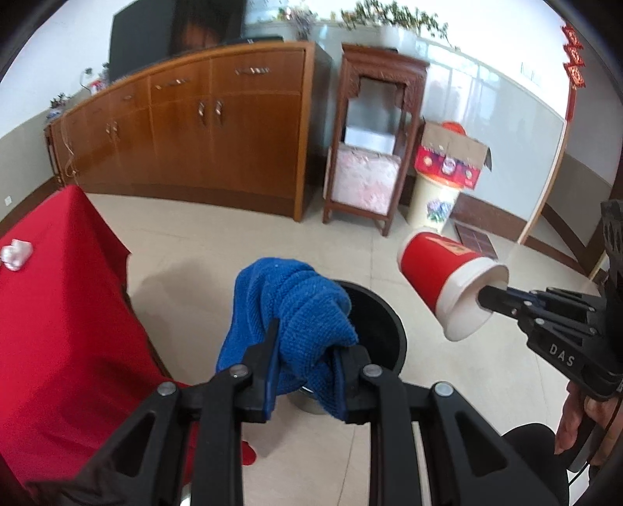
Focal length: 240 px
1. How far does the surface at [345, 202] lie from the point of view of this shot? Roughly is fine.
approximately 100 cm
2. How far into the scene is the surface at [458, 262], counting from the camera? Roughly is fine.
approximately 13 cm
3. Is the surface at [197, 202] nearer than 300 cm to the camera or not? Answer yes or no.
yes
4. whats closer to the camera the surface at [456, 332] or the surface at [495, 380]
the surface at [456, 332]
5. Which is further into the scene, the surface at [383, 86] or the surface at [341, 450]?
the surface at [383, 86]
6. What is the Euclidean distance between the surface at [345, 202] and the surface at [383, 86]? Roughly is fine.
approximately 67 cm
